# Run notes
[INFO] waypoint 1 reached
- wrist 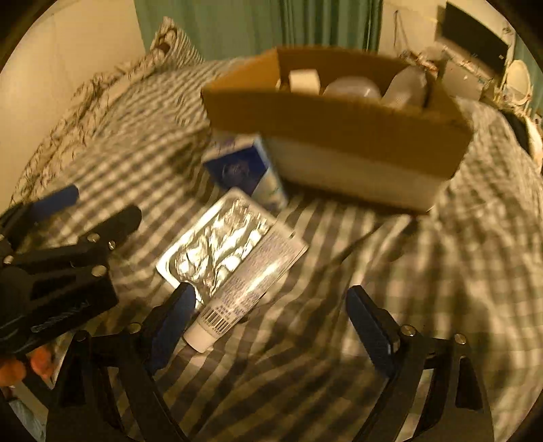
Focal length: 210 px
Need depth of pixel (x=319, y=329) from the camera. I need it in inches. around 4.7 inches
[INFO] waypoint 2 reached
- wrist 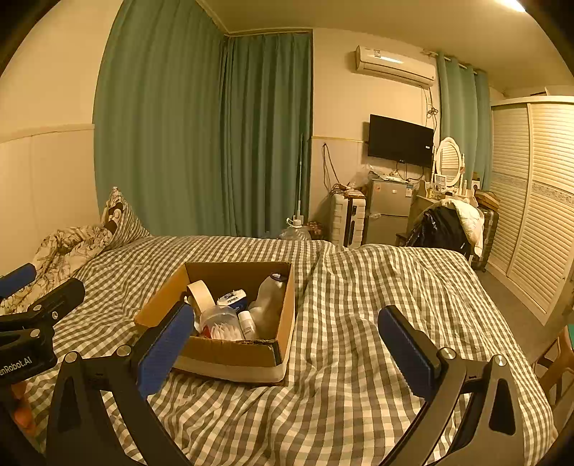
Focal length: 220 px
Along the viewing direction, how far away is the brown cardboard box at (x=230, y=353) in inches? around 9.3 inches
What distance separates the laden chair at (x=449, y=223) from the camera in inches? around 40.2 inches
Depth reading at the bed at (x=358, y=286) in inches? around 17.2 inches
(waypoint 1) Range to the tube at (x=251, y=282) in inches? around 5.7 inches
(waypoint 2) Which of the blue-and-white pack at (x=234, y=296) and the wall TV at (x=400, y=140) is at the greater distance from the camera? the wall TV
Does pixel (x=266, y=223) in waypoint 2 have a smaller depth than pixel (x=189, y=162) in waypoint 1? no
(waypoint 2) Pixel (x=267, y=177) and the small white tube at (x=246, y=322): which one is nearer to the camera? the small white tube at (x=246, y=322)
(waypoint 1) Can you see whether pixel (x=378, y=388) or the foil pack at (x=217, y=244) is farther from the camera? the foil pack at (x=217, y=244)
